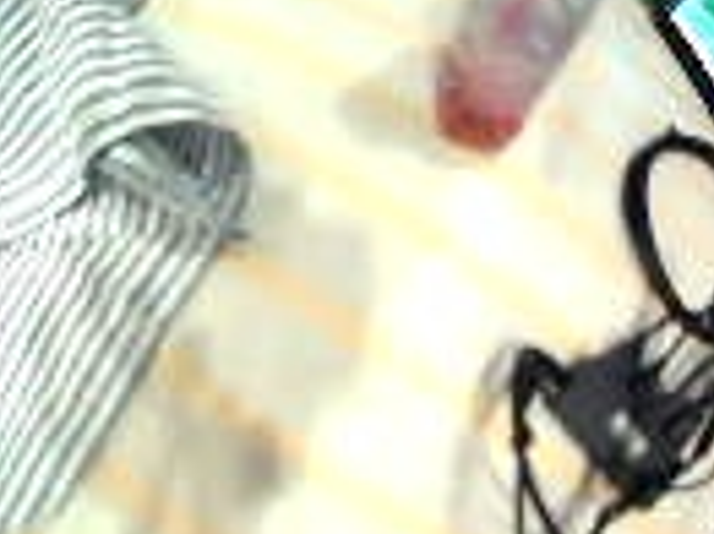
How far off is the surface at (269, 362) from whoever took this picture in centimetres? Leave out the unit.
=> 21.5
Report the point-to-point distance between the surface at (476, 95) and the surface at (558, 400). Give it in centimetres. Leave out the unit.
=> 16.3
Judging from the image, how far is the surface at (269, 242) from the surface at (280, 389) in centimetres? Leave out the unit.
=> 7.6
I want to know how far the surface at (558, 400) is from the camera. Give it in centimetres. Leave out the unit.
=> 20.6
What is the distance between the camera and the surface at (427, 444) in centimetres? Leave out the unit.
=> 20.8
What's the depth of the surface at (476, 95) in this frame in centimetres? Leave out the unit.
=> 21.9
